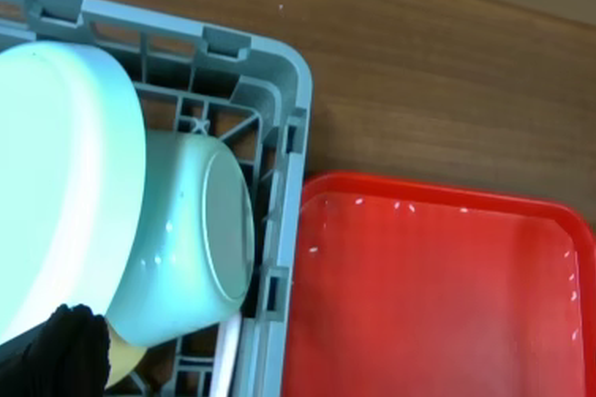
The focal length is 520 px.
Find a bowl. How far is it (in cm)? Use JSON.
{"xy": [188, 238], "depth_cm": 23.6}
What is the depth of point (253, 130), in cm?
39.0
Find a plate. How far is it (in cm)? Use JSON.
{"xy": [5, 214], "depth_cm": 21.5}
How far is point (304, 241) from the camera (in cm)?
39.2
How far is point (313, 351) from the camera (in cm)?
37.3
